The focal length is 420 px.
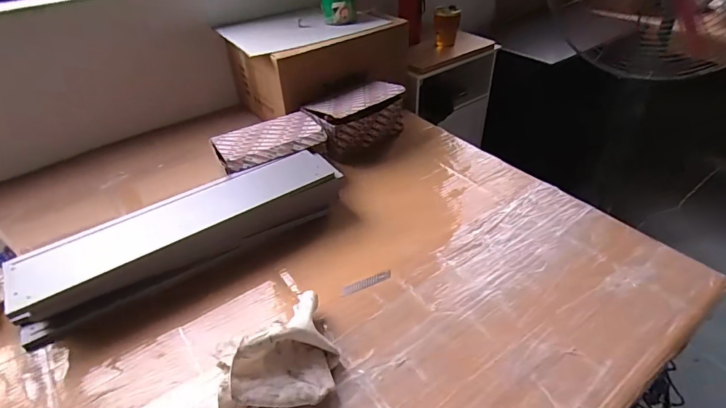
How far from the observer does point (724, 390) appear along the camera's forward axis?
1.563 meters

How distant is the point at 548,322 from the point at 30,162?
1340 millimetres

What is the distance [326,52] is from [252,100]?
0.949 ft

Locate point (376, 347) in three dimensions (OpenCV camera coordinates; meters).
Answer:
(0.021, 0.222, 0.645)

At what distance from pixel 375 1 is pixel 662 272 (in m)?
1.177

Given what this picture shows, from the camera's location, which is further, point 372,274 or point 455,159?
point 455,159

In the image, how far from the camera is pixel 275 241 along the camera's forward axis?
0.880m

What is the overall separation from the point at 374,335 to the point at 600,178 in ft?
4.894

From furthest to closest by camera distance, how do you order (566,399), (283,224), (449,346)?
(283,224) → (449,346) → (566,399)

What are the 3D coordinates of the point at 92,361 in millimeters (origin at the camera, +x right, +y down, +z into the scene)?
(-449, 263, 695)

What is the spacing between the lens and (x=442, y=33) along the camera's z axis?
146.2 centimetres

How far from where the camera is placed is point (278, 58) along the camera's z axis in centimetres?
102.8

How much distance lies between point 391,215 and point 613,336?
47.5 centimetres

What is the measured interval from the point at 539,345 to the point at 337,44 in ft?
2.891

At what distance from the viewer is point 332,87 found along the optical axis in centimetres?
114.6

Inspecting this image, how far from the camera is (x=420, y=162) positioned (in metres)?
1.063

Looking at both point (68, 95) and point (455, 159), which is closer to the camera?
point (455, 159)

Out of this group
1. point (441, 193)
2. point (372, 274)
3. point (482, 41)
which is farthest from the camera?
point (482, 41)

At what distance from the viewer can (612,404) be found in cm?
56.5

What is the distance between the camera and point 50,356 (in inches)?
26.77

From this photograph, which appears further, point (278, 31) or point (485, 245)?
point (278, 31)

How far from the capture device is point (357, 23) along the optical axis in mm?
1239

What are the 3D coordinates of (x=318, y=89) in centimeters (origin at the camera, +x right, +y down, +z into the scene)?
(-12.1, -30.9, 112.5)
